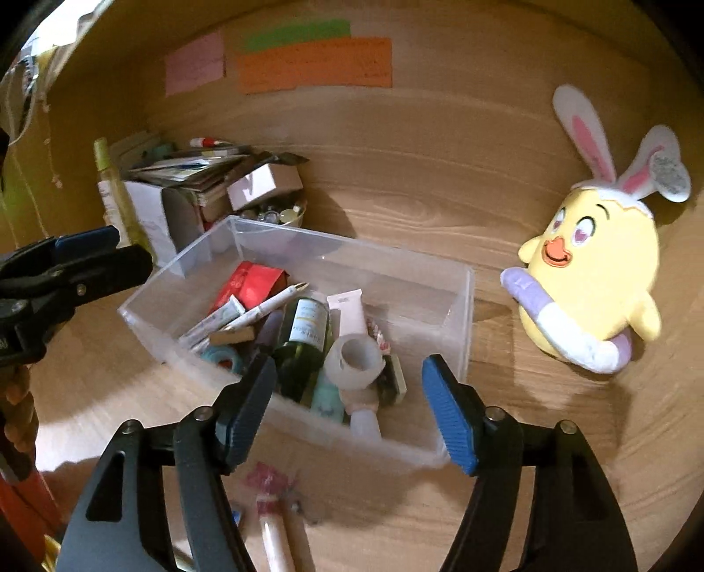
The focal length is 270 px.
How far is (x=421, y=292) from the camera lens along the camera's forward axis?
0.803 feet

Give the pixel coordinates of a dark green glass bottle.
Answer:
[304, 343]

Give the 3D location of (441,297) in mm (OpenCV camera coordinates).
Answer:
(85, 6, 239)

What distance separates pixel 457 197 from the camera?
29.5 cm

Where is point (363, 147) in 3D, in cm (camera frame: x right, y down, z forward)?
(1.8, -17.4, 29.6)

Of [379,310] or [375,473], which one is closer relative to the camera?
[375,473]

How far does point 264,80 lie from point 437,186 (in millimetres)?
267

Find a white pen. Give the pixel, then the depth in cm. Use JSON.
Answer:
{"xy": [269, 308], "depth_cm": 24.3}

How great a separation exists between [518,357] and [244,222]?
32.0 cm

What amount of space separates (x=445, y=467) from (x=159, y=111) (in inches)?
25.28

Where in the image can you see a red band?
(269, 507)

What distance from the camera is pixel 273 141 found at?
324 mm

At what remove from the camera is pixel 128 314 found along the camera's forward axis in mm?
167

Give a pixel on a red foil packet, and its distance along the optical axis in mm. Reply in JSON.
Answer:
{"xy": [251, 284], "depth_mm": 266}

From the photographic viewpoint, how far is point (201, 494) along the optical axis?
0.136ft

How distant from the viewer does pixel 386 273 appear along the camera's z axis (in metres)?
0.247

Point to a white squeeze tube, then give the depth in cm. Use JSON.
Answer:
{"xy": [350, 308], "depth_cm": 24.5}

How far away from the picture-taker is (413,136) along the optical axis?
0.267 meters

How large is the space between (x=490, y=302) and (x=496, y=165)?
0.526ft

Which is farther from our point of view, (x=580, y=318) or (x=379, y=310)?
(x=379, y=310)

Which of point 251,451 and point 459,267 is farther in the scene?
point 459,267

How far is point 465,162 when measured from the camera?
0.865 feet
